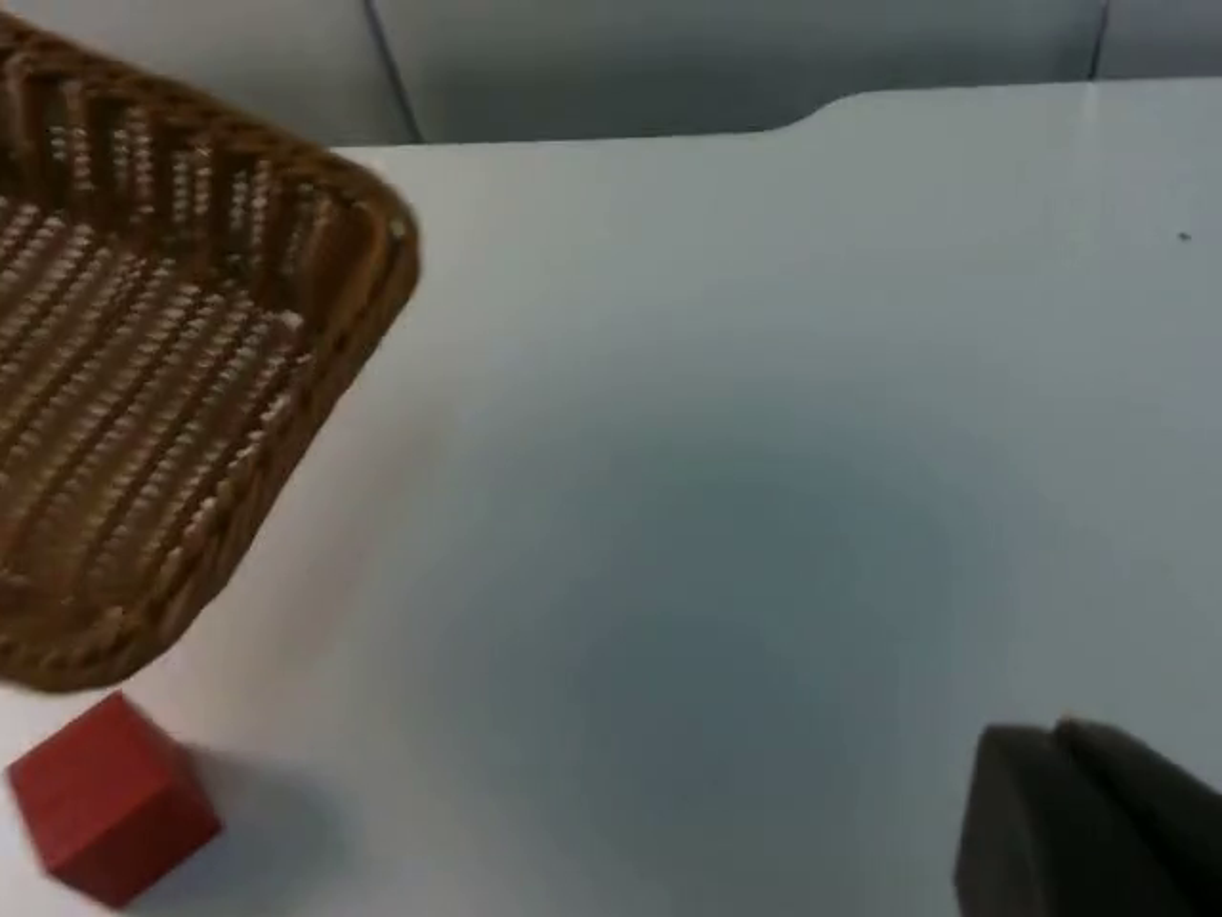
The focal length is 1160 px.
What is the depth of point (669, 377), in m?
0.552
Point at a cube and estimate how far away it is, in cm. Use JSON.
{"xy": [113, 799], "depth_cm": 41.3}
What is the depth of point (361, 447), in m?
0.557
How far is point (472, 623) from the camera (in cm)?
49.2
